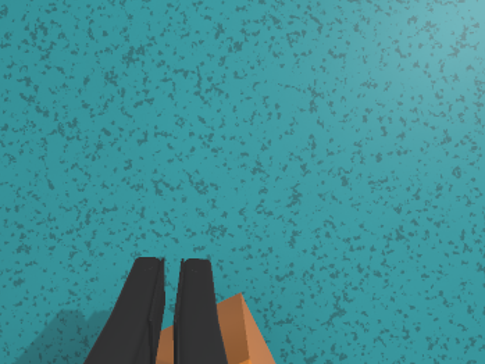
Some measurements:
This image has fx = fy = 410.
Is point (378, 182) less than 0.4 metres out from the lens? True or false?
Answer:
true
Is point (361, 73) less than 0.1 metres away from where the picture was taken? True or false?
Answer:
false
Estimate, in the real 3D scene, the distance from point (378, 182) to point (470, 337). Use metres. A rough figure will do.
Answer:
0.08
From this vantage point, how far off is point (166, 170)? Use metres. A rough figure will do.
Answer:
0.18
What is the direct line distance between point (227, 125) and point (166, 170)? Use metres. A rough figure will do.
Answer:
0.03
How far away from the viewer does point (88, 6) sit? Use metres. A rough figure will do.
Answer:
0.18
